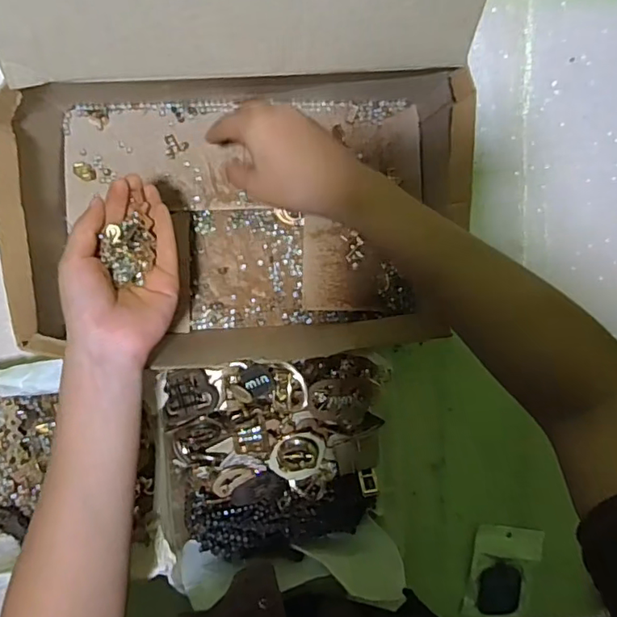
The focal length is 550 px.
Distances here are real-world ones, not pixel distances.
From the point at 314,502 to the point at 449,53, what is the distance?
373 mm

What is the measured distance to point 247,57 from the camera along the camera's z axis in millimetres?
378

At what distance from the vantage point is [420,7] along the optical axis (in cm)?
36.0

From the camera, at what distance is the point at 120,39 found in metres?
0.361

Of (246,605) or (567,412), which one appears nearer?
(567,412)

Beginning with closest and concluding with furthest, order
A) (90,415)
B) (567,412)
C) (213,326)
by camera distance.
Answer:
(567,412) → (90,415) → (213,326)

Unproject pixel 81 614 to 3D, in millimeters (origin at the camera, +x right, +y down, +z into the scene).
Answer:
(-137, 184, 323)

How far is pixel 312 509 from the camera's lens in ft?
1.575

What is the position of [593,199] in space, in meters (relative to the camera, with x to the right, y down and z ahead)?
(0.268, -0.102, 0.526)

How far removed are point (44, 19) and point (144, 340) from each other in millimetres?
208

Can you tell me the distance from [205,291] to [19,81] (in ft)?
0.694

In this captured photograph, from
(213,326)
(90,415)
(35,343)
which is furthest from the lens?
(213,326)

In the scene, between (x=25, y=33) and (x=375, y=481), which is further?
(x=375, y=481)

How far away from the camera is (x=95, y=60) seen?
36.8 cm

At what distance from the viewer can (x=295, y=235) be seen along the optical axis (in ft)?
1.630

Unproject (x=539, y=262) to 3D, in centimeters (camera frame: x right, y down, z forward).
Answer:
(21.9, -4.4, 52.8)

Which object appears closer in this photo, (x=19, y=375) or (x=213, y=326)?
(x=19, y=375)

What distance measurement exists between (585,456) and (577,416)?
0.022 m

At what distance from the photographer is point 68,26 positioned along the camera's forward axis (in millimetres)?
349

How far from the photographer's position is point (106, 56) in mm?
368

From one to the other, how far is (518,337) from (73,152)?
0.389m

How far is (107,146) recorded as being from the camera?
1.568 ft

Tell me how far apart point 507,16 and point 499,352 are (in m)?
0.340
